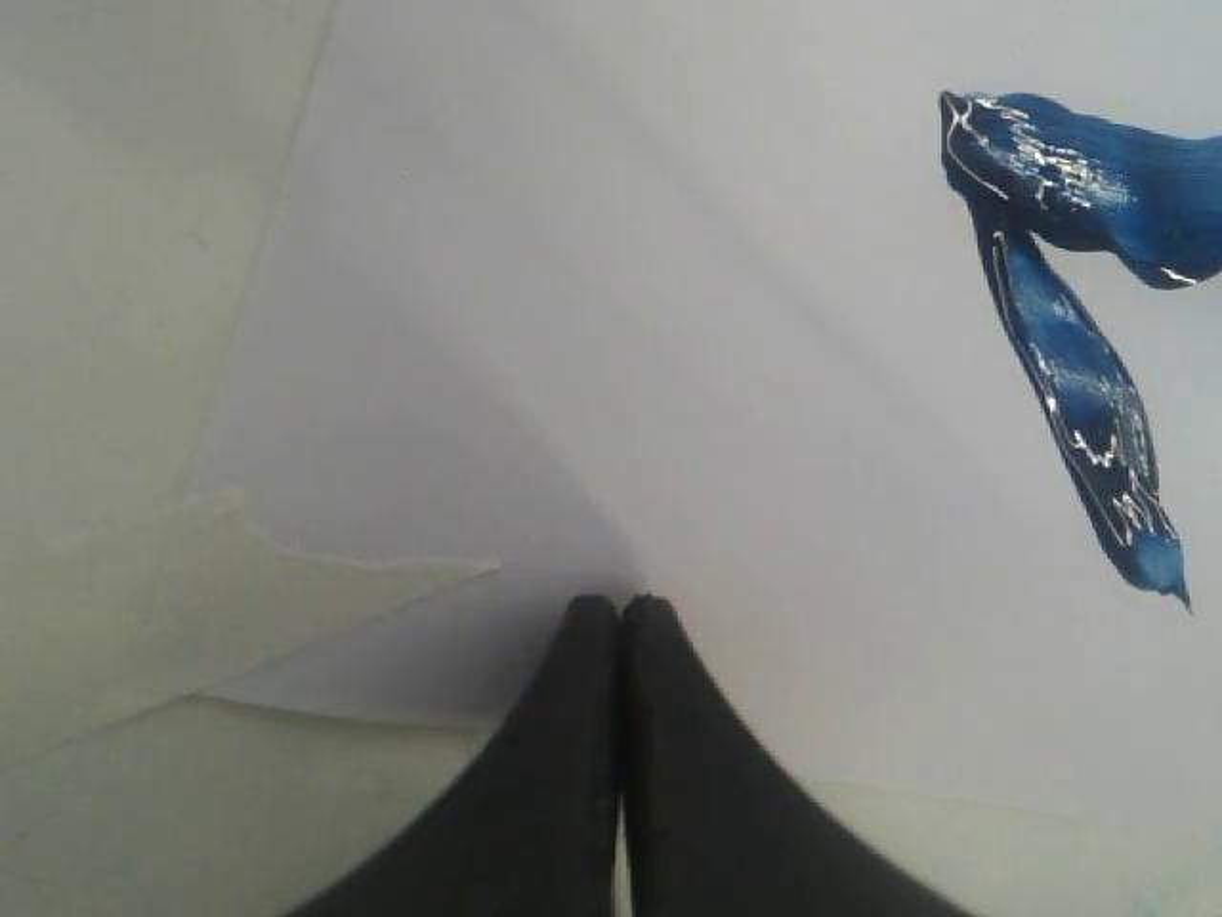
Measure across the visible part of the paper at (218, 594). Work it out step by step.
Physical size ≈ 2.1 cm
Opposite edges: (184, 506), (246, 667)
Size in pixels = √((246 − 184)² + (667 − 506)²) = 173 px
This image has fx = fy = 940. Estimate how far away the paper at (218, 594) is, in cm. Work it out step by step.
Distance from the camera = focal length × physical size ÷ size in pixels = 940 × 2.1 ÷ 173 = 11.4 cm
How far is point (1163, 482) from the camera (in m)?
0.19
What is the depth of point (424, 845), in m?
0.07
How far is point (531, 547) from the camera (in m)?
0.13
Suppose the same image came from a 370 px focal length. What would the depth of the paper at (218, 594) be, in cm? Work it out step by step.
Distance from the camera = focal length × physical size ÷ size in pixels = 370 × 2.1 ÷ 173 = 4.5 cm
